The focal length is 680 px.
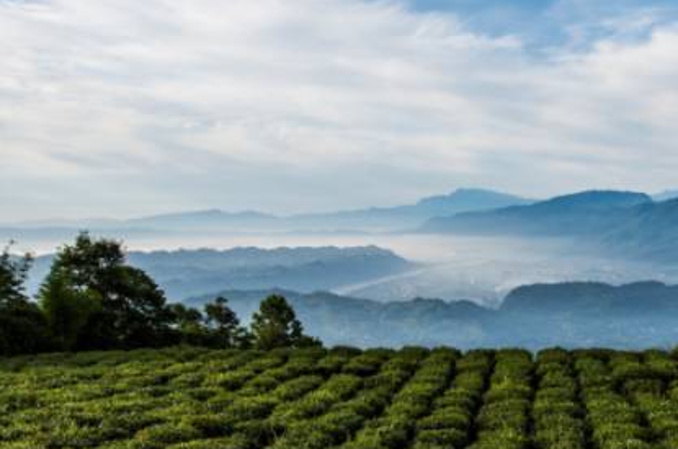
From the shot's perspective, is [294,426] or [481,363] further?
[481,363]

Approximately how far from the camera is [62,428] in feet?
72.9

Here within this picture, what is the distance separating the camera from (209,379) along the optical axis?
32258 mm

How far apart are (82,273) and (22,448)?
164 ft

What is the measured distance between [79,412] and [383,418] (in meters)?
10.6

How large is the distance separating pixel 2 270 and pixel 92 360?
22.3 m

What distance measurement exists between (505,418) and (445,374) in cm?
936

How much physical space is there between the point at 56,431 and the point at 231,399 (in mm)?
7535

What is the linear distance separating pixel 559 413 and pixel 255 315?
5217 cm

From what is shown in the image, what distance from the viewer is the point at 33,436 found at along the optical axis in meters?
21.1

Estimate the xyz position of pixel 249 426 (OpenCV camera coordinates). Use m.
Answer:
(-2.95, 7.00, 23.75)

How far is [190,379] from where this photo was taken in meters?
32.4

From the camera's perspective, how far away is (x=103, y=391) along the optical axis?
2943 cm

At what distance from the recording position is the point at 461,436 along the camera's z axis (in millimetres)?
23304

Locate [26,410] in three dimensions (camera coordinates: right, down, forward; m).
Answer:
(-10.63, 6.51, 24.99)

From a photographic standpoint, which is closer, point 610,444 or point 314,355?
point 610,444

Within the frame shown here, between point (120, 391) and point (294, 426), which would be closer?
point (294, 426)

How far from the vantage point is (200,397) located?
2883 cm

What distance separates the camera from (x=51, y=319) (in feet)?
184

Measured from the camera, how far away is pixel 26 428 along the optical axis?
22.0 m

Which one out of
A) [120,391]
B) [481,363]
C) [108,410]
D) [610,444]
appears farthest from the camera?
[481,363]

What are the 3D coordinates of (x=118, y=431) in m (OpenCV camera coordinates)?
(-6.82, 6.60, 22.40)

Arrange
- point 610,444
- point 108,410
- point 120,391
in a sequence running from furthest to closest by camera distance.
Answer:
point 120,391 > point 108,410 > point 610,444
